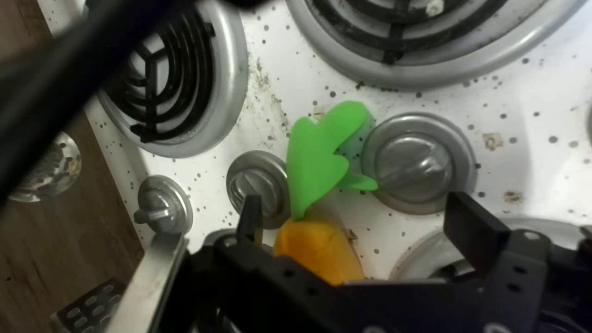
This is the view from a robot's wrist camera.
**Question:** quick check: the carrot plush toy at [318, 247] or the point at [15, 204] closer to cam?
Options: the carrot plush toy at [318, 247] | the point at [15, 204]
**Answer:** the carrot plush toy at [318, 247]

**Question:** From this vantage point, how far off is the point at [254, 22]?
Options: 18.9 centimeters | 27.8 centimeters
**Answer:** 18.9 centimeters

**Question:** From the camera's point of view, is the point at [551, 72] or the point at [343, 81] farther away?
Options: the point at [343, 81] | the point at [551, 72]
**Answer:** the point at [343, 81]

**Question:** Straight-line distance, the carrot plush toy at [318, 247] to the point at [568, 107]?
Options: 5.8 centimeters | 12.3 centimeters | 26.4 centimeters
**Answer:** 12.3 centimeters

